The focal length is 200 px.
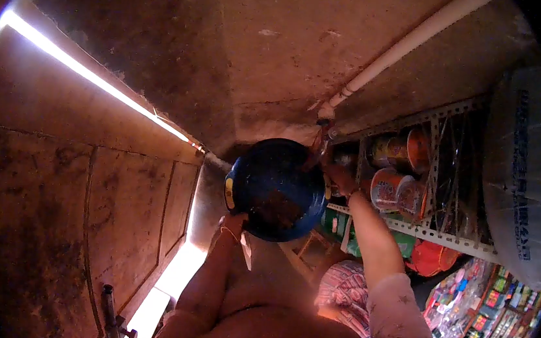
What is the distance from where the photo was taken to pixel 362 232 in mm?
376

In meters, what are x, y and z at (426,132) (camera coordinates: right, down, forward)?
(0.373, -0.094, 0.367)

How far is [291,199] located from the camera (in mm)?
655

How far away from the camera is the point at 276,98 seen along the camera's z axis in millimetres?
454

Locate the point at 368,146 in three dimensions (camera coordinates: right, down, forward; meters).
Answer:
(0.359, -0.085, 0.671)

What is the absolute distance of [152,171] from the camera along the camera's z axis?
1.617 ft

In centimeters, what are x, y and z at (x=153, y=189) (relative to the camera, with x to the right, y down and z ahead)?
(-35.0, 5.7, 52.1)

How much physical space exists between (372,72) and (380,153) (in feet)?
1.338

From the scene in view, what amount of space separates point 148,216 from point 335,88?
61.0 cm

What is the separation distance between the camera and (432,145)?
34.4 centimetres

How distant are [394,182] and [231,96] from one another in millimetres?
481

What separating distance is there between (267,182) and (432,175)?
19.07 inches

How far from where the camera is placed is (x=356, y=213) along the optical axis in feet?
1.403

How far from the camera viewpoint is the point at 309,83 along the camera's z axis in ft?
1.198

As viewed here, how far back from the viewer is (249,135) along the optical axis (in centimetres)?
88.9

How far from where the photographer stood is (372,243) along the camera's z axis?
0.336 meters

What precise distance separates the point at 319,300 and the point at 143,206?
0.808 m
